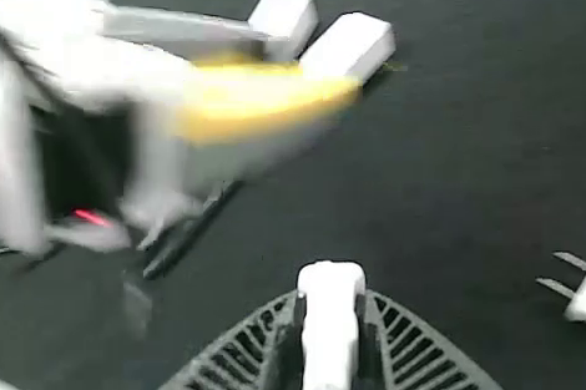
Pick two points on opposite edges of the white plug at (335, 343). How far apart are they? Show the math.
Physical span ≈ 1.2 cm
Opposite edges: (301, 343), (358, 343)
Span in the image = 358 − 301 = 57 px
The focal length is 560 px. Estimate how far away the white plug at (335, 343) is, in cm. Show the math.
Distance = focal length × physical span ÷ span in the image = 560 × 1.2 ÷ 57 = 11.8 cm
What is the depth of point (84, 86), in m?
0.118
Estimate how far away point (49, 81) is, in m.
0.116
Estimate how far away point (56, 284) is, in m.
0.268
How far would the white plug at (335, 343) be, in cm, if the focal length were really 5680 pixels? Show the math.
Distance = focal length × physical span ÷ span in the image = 5680 × 1.2 ÷ 57 = 119.6 cm
